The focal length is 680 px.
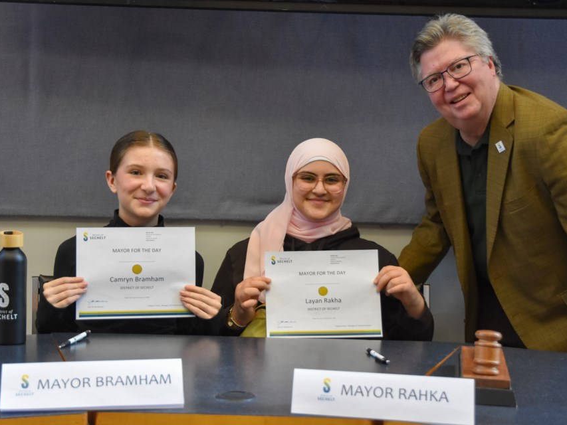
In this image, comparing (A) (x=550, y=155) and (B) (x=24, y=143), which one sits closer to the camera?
(A) (x=550, y=155)

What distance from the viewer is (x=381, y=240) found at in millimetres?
3307

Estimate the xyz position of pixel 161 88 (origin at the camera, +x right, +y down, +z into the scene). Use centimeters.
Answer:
(-57, -58, 322)

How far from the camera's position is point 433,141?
9.23 ft

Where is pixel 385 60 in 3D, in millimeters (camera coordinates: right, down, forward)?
(483, -717, 3205)

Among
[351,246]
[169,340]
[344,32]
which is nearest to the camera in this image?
[169,340]

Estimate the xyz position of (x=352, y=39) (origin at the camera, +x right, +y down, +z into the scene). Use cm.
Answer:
(33, -81, 320)

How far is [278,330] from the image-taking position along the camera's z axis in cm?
212

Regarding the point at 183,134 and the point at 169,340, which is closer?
the point at 169,340

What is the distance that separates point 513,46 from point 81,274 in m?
2.23

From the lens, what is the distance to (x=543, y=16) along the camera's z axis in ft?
9.43

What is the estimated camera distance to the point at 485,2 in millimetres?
2860

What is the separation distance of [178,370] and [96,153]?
6.73 ft

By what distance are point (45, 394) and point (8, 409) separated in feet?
0.23

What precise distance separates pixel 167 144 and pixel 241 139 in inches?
25.7

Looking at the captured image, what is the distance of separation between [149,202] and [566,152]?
59.4 inches

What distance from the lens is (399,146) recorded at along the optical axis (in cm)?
324

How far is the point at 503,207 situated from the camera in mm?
2553

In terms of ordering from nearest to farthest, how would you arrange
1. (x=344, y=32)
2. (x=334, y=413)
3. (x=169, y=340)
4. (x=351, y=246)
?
(x=334, y=413) < (x=169, y=340) < (x=351, y=246) < (x=344, y=32)

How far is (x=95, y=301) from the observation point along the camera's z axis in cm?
209

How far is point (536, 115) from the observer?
2468mm

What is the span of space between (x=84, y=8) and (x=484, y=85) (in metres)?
1.87

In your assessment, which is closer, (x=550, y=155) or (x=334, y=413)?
(x=334, y=413)
